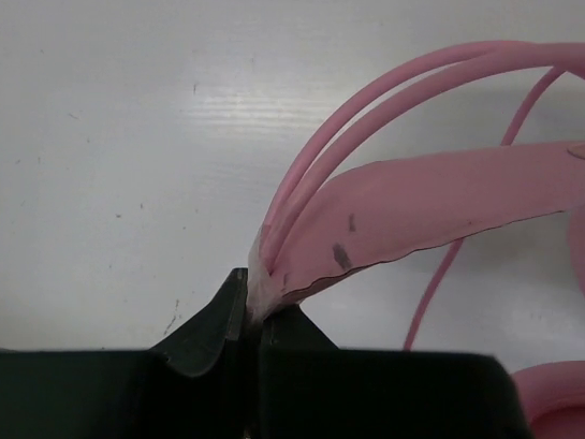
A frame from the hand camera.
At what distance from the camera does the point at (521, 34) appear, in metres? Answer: About 0.273 metres
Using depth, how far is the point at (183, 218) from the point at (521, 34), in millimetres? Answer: About 276 millimetres
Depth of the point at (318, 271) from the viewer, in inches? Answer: About 4.1 inches
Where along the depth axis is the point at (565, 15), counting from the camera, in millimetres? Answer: About 266 millimetres
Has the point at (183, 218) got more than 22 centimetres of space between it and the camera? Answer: Yes
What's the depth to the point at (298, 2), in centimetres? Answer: About 29.8 centimetres
